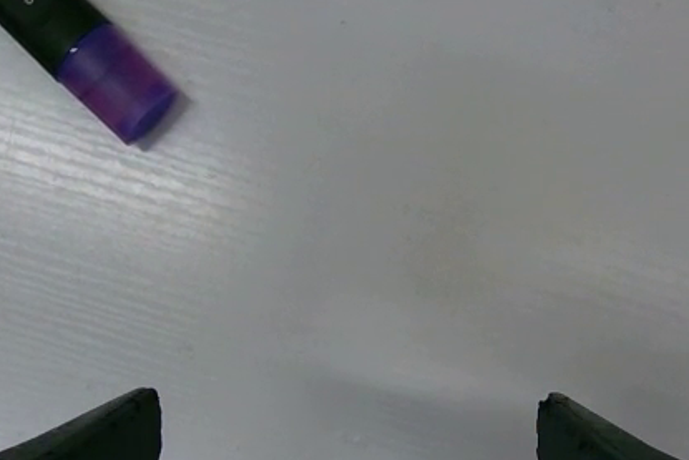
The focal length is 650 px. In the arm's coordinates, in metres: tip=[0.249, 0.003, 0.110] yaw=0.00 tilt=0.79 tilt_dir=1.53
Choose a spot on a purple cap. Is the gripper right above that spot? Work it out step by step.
Purple cap: pixel (103, 70)
Spot straight below the gripper: (347, 352)
Error right in the image ≈ -0.082 m
Error up in the image ≈ 0.099 m
Image right, in the arm's axes = (cos(yaw), sin(yaw)) = (cos(0.00), sin(0.00)) = (1.000, 0.000)
Image up, in the arm's axes = (-sin(yaw), cos(yaw)) = (0.000, 1.000)
Move = error right × image right + error up × image up = -0.082 × (1.000, 0.000) + 0.099 × (0.000, 1.000) = (-0.082, 0.099) m
Target = tip + move = (0.249, 0.003) + (-0.082, 0.099) = (0.167, 0.102) m
Length of the move = √((-0.082)² + 0.099²) = 0.129 m
Lined up (within 0.02 m)? 0.129 ≥ 0.02, so no
